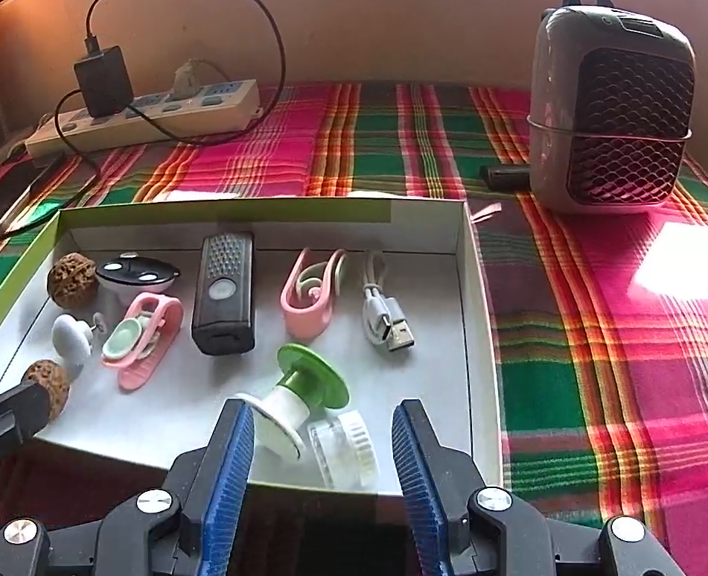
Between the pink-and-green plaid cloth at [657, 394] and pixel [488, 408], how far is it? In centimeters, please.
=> 10.0
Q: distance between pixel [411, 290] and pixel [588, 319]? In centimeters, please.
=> 9.3
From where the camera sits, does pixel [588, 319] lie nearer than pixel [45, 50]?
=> yes
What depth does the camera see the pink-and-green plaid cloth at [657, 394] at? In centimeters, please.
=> 17.7
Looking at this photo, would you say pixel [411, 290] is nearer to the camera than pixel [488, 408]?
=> no
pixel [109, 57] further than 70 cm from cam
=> no
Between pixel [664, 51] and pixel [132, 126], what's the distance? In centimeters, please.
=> 42.8
